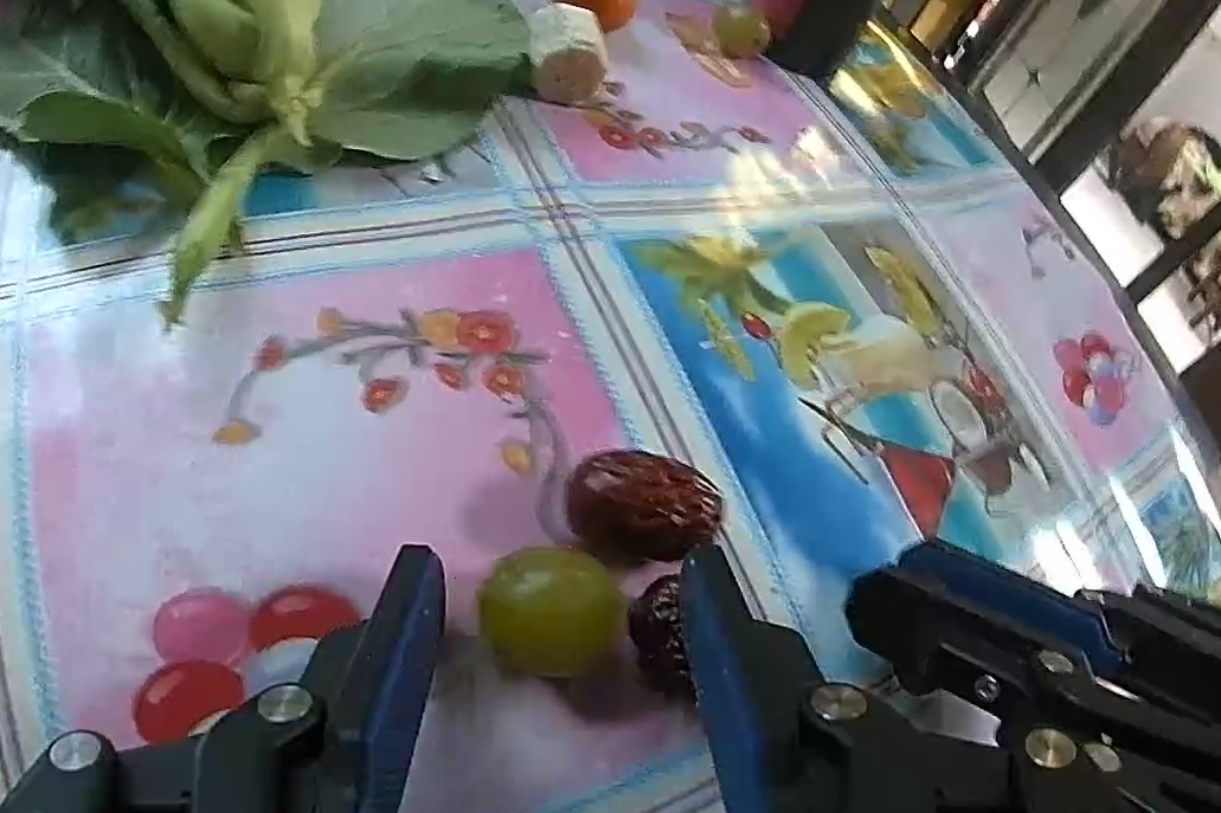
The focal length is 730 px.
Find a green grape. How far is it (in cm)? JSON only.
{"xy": [550, 608], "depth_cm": 11.3}
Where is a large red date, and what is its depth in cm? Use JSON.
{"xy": [644, 505], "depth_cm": 12.9}
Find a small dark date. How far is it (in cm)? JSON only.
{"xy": [662, 626], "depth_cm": 12.2}
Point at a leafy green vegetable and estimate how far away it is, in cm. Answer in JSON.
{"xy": [216, 14], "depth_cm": 14.8}
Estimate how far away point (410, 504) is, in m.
0.132
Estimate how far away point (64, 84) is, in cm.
15.1
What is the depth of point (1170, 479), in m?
0.206
